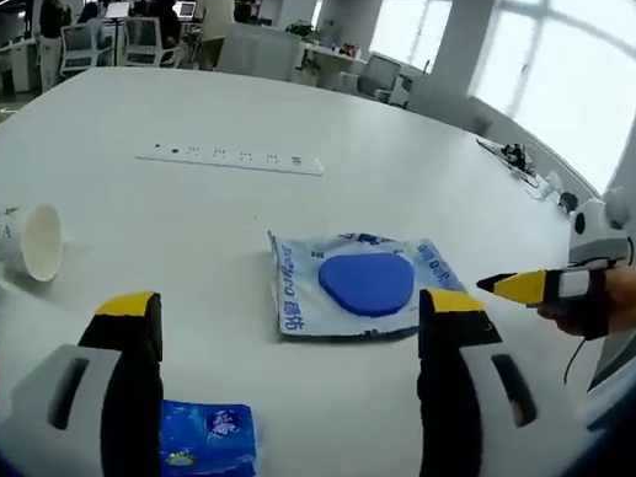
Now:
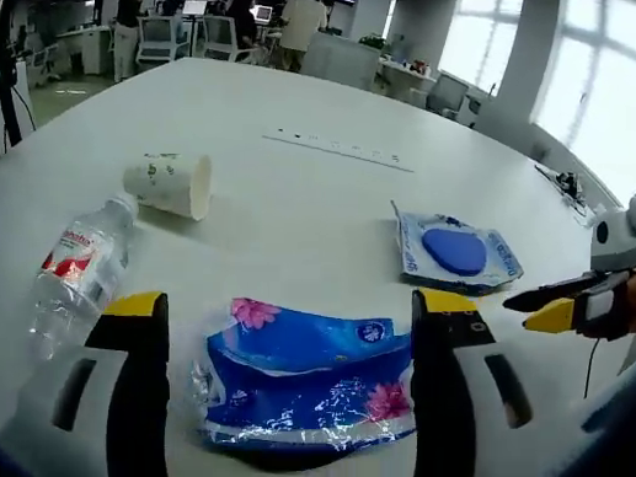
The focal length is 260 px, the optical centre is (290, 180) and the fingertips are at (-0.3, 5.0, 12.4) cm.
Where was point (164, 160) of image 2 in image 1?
[5, 219]
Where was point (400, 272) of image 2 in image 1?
[277, 331]
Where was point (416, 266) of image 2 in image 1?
[302, 320]
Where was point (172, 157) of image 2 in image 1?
[11, 215]
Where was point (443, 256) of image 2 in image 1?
[347, 295]
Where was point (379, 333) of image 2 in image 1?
[234, 425]
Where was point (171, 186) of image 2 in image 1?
[11, 249]
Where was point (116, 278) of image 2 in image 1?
out of view
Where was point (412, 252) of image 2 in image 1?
[298, 300]
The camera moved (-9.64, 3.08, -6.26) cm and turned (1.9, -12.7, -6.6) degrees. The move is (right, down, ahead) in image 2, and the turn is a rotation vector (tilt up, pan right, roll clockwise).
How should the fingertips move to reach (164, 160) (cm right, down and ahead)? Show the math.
Match in image 1: (5, 219)
Lens distortion: too large to triangulate
Estimated depth ≈ 22.7 cm
Right of the camera ≈ -12.0 cm
Down from the camera ≈ -1.9 cm
From the fingertips = (right, down, depth) − fingertips = (-12.0, -1.9, 22.7) − (-0.3, 5.0, 12.4) = (-11.7, -6.9, 10.3) cm
Between the fingers? no
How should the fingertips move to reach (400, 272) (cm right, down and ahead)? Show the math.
Match in image 1: (277, 331)
Lens distortion: too large to triangulate
Estimated depth ≈ 24.9 cm
Right of the camera ≈ 11.8 cm
Down from the camera ≈ 9.9 cm
From the fingertips = (right, down, depth) − fingertips = (11.8, 9.9, 24.9) − (-0.3, 5.0, 12.4) = (12.1, 4.9, 12.5) cm
Between the fingers? no
